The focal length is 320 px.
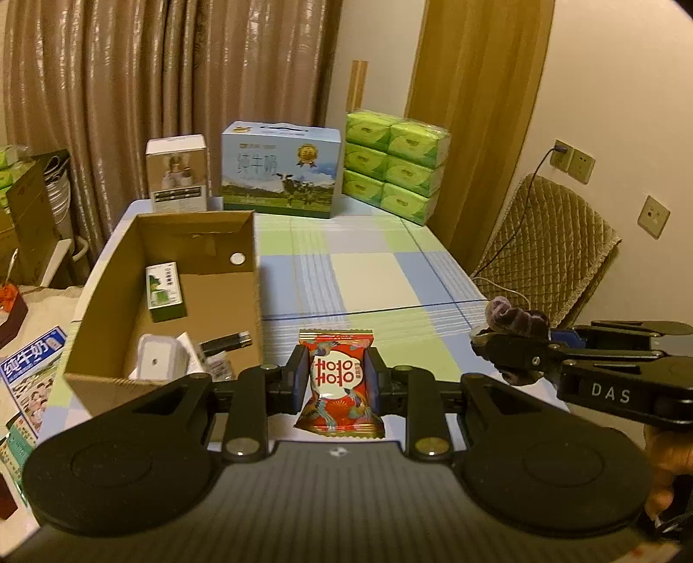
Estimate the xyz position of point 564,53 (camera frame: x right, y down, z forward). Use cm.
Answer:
(75.8, -74.2, 67.9)

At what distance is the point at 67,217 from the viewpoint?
3.901 ft

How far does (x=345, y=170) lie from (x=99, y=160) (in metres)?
1.312

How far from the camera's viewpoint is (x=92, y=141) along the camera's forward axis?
1166 mm

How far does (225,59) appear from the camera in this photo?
1.209 meters

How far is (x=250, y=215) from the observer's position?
1.703 ft

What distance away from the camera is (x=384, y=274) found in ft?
2.141

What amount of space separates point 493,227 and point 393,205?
0.565 metres

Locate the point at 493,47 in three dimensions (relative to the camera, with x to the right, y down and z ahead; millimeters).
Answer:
(471, -691, 715)

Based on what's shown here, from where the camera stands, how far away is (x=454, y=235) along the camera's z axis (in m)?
1.145

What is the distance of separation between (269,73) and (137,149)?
752 millimetres

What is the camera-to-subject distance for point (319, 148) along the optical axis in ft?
2.261

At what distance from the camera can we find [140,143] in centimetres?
130.3

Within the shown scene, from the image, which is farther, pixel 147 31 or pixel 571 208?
pixel 147 31

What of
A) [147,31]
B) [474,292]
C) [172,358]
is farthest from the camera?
[147,31]

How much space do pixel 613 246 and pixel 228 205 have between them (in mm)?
1032

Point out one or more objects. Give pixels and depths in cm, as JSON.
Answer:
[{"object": "red snack packet", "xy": [337, 381], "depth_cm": 14.2}, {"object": "green-and-white carton", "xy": [164, 290], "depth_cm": 47.5}, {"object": "small white box", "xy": [176, 173], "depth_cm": 61.4}, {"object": "open cardboard box", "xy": [173, 242], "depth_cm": 51.5}, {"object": "blue milk carton case", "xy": [279, 169], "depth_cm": 71.3}, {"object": "white case", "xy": [156, 357], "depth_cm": 32.9}]

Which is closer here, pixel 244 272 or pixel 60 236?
pixel 244 272
